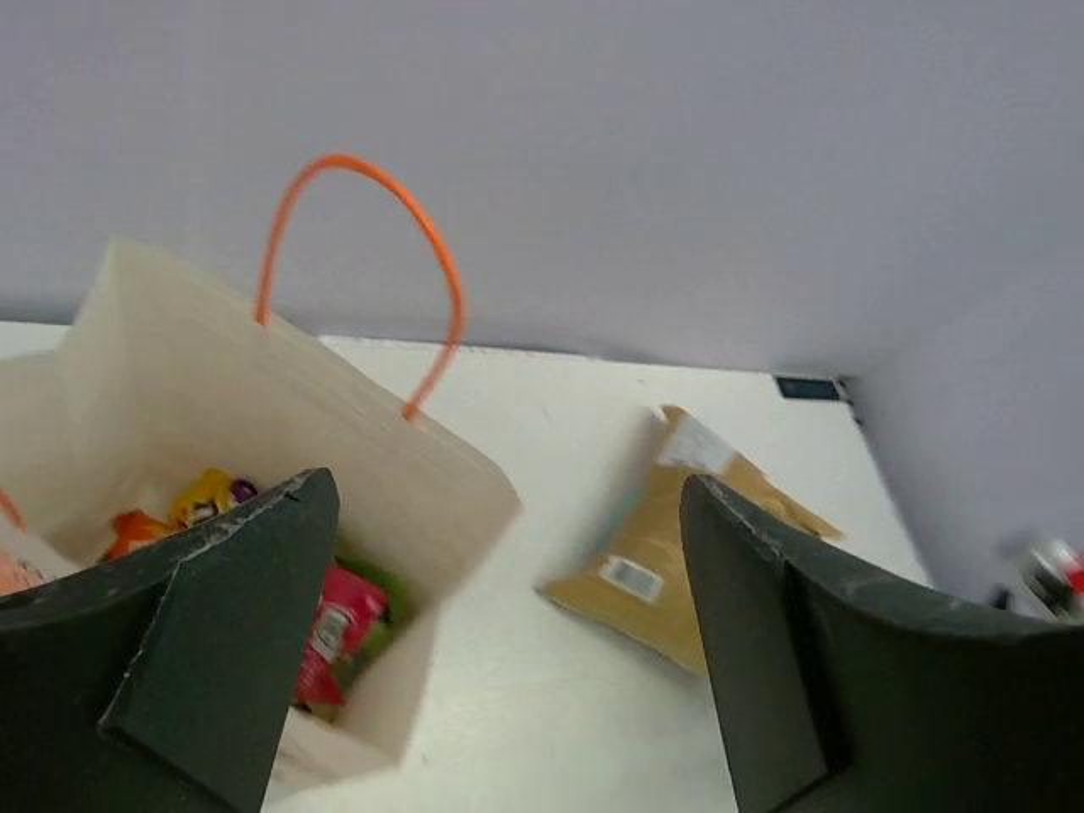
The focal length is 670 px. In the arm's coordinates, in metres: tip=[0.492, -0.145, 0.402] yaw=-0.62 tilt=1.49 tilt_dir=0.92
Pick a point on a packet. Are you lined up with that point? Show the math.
Packet: pixel (634, 588)
Going straight down, the gripper lands at: (288, 734)
Gap right in the image ~ 0.233 m
Gap up in the image ~ 0.112 m
Image right, in the arm's axes = (cos(yaw), sin(yaw)) = (cos(-0.62), sin(-0.62)) = (0.814, -0.581)
Image up, in the arm's axes = (-sin(yaw), cos(yaw)) = (0.581, 0.814)
Move = gap right * image right + gap up * image up = 0.233 * (0.814, -0.581) + 0.112 * (0.581, 0.814) = (0.255, -0.044) m
New position = tip + move = (0.492, -0.145) + (0.255, -0.044) = (0.747, -0.189) m
Distance to move = sqrt(0.255**2 + (-0.044)**2) = 0.259 m
Lined up (within 0.02 m)? 0.259 >= 0.02, so no
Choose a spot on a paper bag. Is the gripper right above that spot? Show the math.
Paper bag: pixel (166, 385)
Going straight down, the gripper lands at: (288, 734)
Gap right in the image ~ -0.107 m
Gap up in the image ~ 0.124 m
Image right, in the arm's axes = (cos(yaw), sin(yaw)) = (cos(-0.62), sin(-0.62)) = (0.814, -0.581)
Image up, in the arm's axes = (-sin(yaw), cos(yaw)) = (0.581, 0.814)
Move = gap right * image right + gap up * image up = -0.107 * (0.814, -0.581) + 0.124 * (0.581, 0.814) = (-0.015, 0.163) m
New position = tip + move = (0.492, -0.145) + (-0.015, 0.163) = (0.477, 0.018) m
Distance to move = sqrt((-0.015)**2 + 0.163**2) = 0.164 m
Lined up (within 0.02 m)? 0.164 >= 0.02, so no
